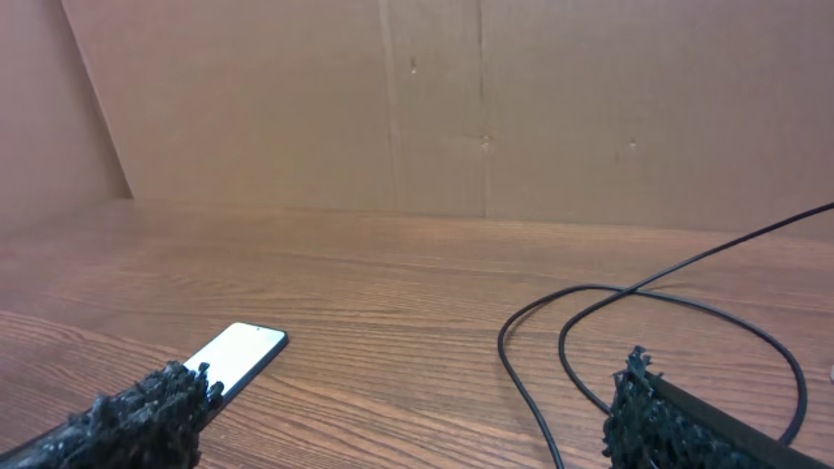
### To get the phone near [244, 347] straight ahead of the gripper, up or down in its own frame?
Down.

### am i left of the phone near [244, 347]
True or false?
False.

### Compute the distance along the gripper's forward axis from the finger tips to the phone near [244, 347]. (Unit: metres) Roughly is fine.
0.26 m.

